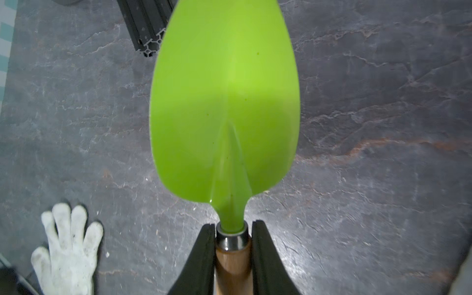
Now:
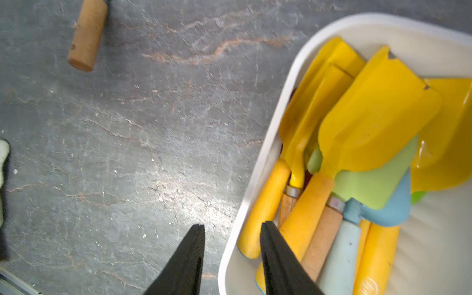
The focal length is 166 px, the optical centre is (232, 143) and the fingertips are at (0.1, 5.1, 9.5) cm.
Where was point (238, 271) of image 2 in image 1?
out of view
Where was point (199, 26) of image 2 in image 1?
[327, 121]
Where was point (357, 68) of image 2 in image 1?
out of view
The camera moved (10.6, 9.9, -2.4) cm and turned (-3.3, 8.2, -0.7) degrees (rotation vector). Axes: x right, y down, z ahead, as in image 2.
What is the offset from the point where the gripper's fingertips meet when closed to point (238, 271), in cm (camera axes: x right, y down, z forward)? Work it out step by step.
Match in image 1: out of view, so can't triangulate
Depth ≈ 14.9 cm
Right of the camera ≈ 0.5 cm
Down from the camera ≈ 10.8 cm
From the fingertips = (right, down, depth) − fingertips = (0.5, 10.8, 14.9) − (0.1, 5.1, 9.5) = (0.4, 5.7, 5.4) cm
Between the fingers? no
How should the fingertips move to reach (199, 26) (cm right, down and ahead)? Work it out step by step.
Match in image 1: (327, 121)
Lens distortion: small
With the camera's turn undone = (327, 121) rotated by (3.3, -8.2, 0.7) degrees = (299, 114)
Disparity in x = 299 − 199 = 100 px
Pixels from centre = 299 − 232 = 67 px
Depth = (focal length × move right − pixels from centre × move ahead) ÷ disparity = (166 × 10.6 − 67 × (-2.4)) ÷ 100 = (1759.6 − (-160.8)) ÷ 100 = 1920.4 ÷ 100 = 19.2 cm
Right of the camera ≈ -3.8 cm
Down from the camera ≈ -12.6 cm
From the fingertips = (right, down, depth) − fingertips = (-3.8, -12.6, 19.2) − (0.1, 5.1, 9.5) = (-3.9, -17.7, 9.7) cm
Between the fingers? no
